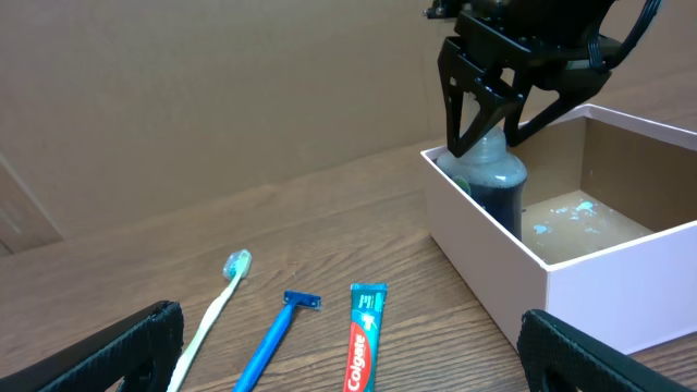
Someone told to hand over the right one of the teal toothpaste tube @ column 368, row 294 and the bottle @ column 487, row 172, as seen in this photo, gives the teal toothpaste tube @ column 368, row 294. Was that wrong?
Yes.
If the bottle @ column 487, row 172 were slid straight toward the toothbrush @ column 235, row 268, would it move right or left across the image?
Left.
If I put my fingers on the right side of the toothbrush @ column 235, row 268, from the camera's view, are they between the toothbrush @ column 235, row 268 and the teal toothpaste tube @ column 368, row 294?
Yes.
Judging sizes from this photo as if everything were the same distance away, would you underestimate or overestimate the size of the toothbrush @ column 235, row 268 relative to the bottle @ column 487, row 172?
Underestimate.
